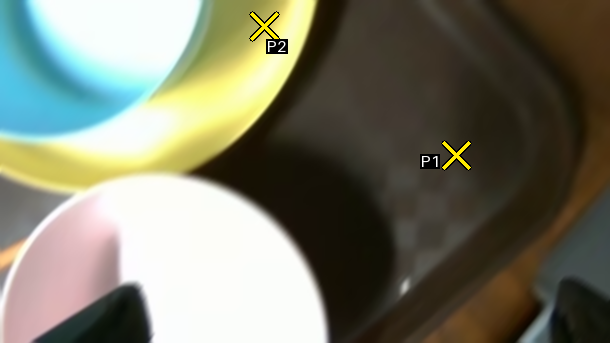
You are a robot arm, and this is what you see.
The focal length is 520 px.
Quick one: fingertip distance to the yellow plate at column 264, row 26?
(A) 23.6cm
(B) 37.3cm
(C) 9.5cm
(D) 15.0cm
(D) 15.0cm
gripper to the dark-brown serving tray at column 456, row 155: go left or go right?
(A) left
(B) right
(B) right
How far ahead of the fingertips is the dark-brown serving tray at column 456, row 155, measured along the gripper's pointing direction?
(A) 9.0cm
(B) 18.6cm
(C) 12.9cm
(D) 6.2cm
(C) 12.9cm
